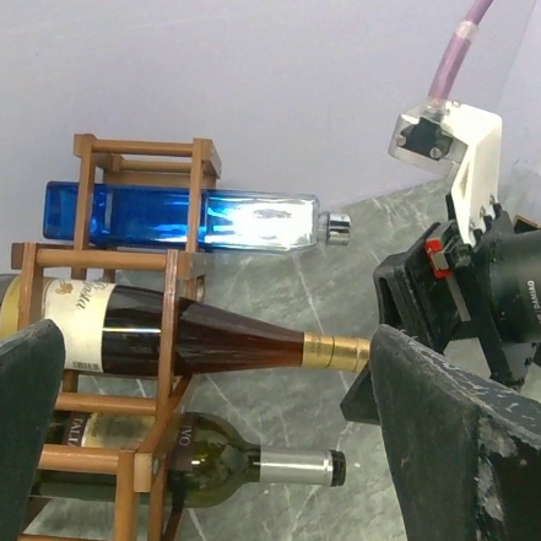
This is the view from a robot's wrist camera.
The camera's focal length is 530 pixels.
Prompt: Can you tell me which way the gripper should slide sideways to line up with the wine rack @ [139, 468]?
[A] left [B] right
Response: A

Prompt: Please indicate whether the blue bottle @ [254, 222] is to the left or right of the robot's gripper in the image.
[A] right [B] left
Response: A

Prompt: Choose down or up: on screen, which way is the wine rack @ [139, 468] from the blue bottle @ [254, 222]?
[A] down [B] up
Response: A

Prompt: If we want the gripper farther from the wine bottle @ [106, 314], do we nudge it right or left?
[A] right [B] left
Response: A

